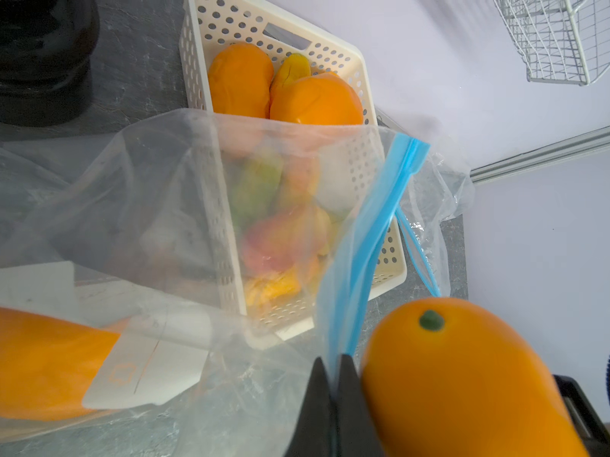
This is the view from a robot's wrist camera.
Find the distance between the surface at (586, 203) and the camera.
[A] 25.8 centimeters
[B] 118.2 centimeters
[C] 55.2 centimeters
C
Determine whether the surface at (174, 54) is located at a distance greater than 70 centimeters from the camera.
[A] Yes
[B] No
B
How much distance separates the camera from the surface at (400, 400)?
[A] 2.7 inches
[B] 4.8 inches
A
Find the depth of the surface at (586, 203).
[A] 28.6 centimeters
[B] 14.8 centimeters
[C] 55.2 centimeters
C
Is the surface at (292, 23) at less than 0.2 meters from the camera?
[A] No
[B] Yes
A
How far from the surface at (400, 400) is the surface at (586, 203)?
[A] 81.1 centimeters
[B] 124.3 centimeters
A
